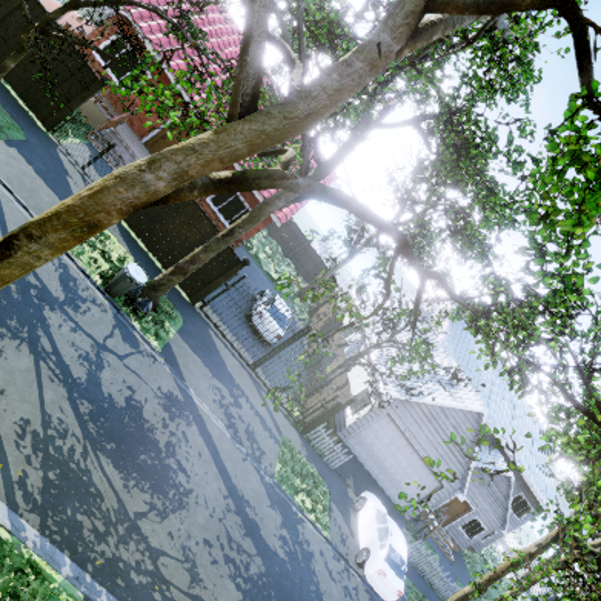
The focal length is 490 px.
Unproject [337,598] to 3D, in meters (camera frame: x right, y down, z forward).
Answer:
(1.16, 8.95, 14.37)

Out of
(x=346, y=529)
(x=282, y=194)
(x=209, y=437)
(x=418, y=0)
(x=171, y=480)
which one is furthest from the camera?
(x=346, y=529)

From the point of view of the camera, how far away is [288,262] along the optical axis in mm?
39775

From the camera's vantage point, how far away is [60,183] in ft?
52.2

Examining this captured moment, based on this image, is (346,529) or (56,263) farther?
(346,529)

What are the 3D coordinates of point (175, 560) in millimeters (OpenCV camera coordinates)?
(-2417, 5218, 10084)

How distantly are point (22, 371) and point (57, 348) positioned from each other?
4.16 feet

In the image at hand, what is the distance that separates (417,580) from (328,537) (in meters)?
7.64

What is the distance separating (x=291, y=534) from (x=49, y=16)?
15.2m

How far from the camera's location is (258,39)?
551cm

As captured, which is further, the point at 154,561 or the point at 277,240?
the point at 277,240

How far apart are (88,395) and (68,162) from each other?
942 centimetres

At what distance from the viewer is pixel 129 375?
1280cm

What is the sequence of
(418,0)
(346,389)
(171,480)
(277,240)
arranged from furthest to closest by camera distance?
(277,240) → (346,389) → (171,480) → (418,0)

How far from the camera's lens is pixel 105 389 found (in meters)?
11.7

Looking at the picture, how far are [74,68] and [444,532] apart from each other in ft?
96.0

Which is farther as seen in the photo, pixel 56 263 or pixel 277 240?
pixel 277 240

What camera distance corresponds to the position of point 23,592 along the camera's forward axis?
7262 millimetres

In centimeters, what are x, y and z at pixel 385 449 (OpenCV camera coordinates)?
(400, 692, 2216)

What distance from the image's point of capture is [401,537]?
17937 mm

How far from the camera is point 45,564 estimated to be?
7890 millimetres

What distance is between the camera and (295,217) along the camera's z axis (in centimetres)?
7095

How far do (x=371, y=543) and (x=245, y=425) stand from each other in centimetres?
639
